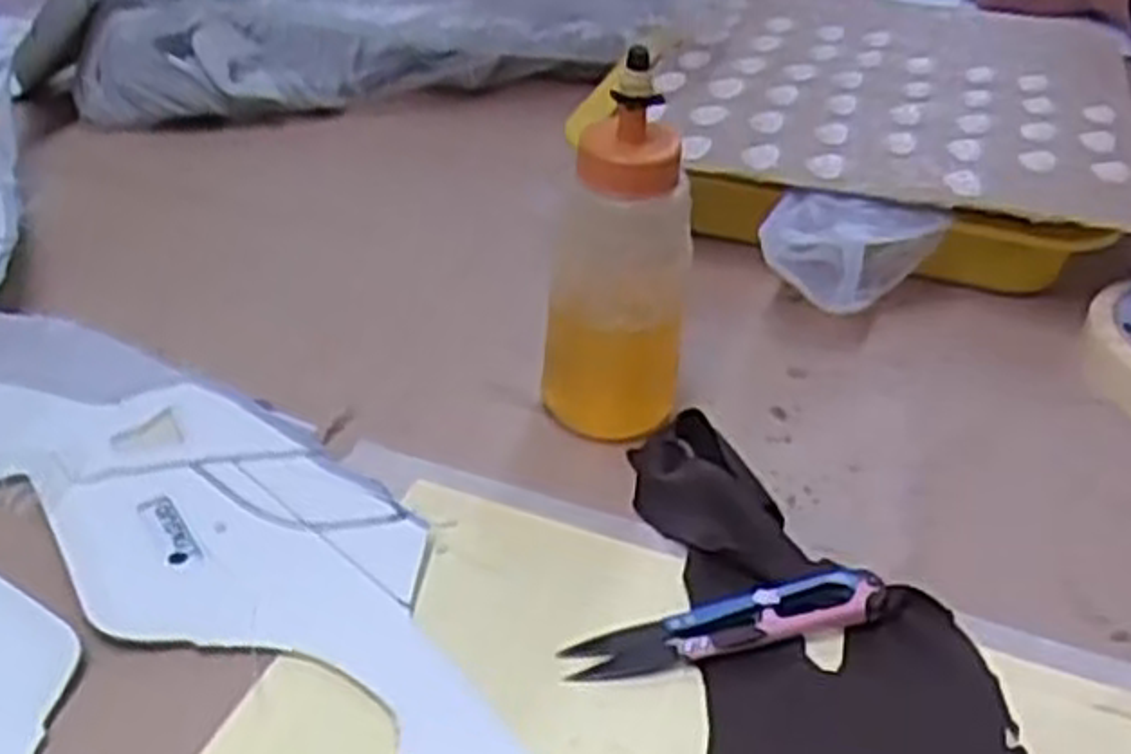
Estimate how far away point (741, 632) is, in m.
0.366
